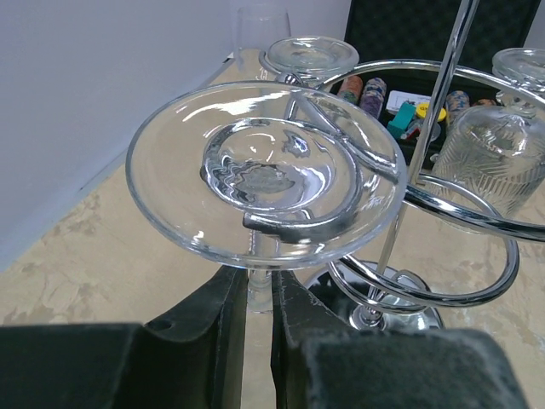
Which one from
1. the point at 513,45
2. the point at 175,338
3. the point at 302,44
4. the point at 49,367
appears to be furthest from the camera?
the point at 513,45

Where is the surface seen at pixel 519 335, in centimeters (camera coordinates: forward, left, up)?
(32.2, -23.7, -12.6)

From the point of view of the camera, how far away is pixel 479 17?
56.0cm

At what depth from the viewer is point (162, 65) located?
60.3cm

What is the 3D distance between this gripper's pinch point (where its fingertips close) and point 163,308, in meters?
0.235

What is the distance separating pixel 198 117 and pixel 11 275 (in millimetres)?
368

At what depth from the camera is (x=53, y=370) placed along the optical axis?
0.031m

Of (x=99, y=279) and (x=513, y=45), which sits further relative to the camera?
(x=513, y=45)

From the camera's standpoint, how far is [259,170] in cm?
13.1

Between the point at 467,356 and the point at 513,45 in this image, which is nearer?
the point at 467,356

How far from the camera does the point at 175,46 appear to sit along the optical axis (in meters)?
0.629

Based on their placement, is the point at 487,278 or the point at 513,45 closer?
the point at 487,278

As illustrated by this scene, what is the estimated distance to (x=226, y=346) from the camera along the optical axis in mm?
78

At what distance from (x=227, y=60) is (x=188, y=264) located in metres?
0.617

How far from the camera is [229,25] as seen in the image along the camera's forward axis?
0.801 m

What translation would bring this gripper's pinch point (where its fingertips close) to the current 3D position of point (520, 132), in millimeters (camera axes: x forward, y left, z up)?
(63, -164, 72)

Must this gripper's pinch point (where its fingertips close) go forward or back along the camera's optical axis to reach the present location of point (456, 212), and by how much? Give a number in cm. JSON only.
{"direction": "back", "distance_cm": 4.6}

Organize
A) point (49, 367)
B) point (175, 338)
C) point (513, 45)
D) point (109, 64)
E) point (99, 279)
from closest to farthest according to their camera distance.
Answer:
point (49, 367), point (175, 338), point (99, 279), point (109, 64), point (513, 45)

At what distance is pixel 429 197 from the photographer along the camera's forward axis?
0.353 feet

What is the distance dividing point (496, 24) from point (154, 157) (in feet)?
2.195

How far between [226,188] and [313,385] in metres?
0.097

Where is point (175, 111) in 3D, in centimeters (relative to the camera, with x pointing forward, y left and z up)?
(13.7, 4.2, 4.0)

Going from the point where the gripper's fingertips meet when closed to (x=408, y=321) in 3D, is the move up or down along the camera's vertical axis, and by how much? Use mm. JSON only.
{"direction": "down", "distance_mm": 84}

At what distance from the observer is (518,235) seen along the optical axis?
100 mm

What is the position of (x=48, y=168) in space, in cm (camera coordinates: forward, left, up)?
(43.7, 30.5, 5.2)

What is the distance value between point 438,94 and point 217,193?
0.348 feet

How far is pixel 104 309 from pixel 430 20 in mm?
674
